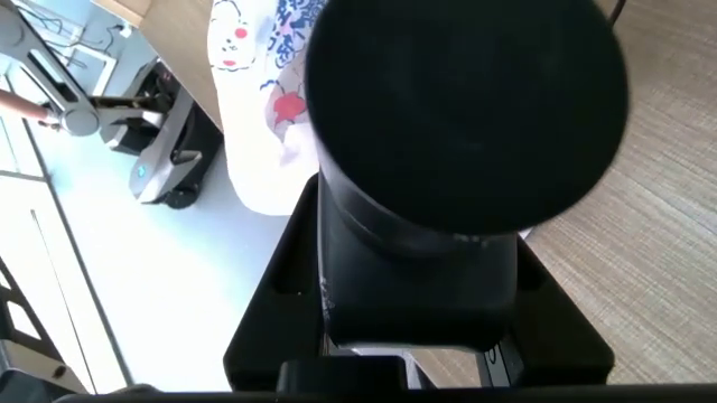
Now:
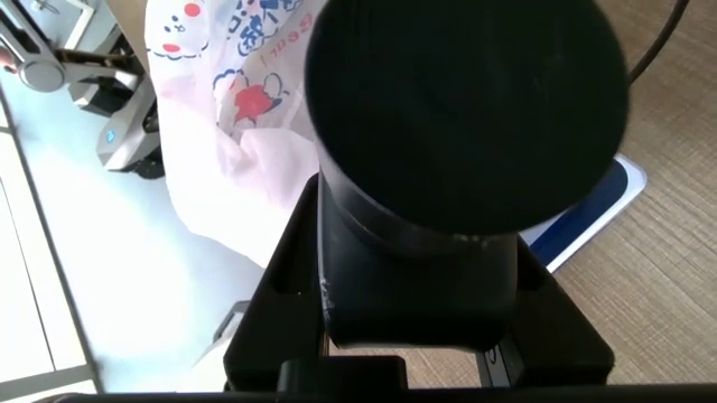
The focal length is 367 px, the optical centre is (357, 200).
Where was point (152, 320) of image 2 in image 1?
[190, 344]
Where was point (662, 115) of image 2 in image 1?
[626, 65]
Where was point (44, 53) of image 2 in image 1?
[81, 101]
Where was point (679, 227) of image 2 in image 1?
[650, 148]
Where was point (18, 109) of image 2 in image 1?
[51, 159]
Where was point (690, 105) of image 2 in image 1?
[646, 54]
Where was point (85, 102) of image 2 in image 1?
[116, 143]
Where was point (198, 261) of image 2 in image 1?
[230, 282]
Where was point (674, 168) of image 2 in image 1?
[641, 103]
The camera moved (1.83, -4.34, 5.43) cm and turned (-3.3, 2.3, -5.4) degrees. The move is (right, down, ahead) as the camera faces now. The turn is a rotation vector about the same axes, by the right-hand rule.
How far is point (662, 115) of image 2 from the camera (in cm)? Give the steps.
Same point in image 1: (626, 65)
Lens distortion: small
With the camera's turn undone = (626, 65) rotated by (3.3, -2.3, 5.4) degrees = (622, 70)
Parallax in y = 70 − 115 = -45 px
Pixels from centre = 70 − 200 = -130 px
Depth = (focal length × move down − pixels from centre × move ahead) ÷ parallax = (367 × (-4.34) − (-130) × 5.43) ÷ (-45) = (-1592.78 − (-705.9)) ÷ (-45) = -886.88 ÷ (-45) = 19.7 cm
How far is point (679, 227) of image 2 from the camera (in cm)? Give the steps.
Same point in image 1: (650, 148)
Lens distortion: small
With the camera's turn undone = (650, 148) rotated by (3.3, -2.3, 5.4) degrees = (633, 155)
Parallax in y = 155 − 227 = -72 px
Pixels from centre = 155 − 200 = -45 px
Depth = (focal length × move down − pixels from centre × move ahead) ÷ parallax = (367 × (-4.34) − (-45) × 5.43) ÷ (-72) = (-1592.78 − (-244.35)) ÷ (-72) = -1348.43 ÷ (-72) = 18.7 cm
